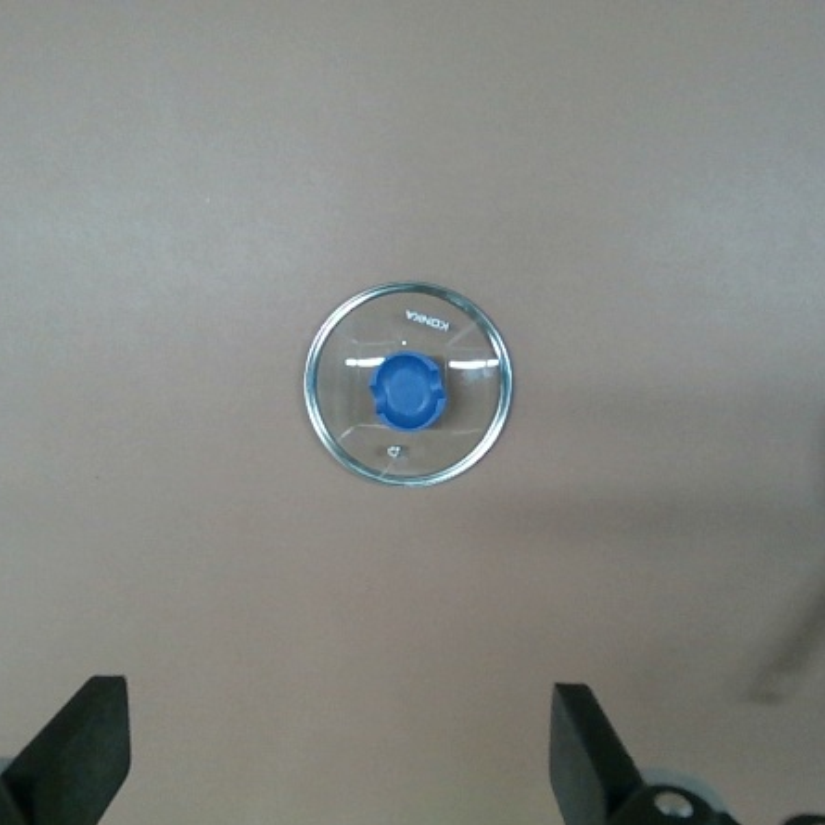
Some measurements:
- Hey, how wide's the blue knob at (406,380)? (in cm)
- To fit around the blue knob at (406,380), the fingers should spread 5.3 cm.
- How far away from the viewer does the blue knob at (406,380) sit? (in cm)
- The blue knob at (406,380) sits 55.3 cm from the camera.
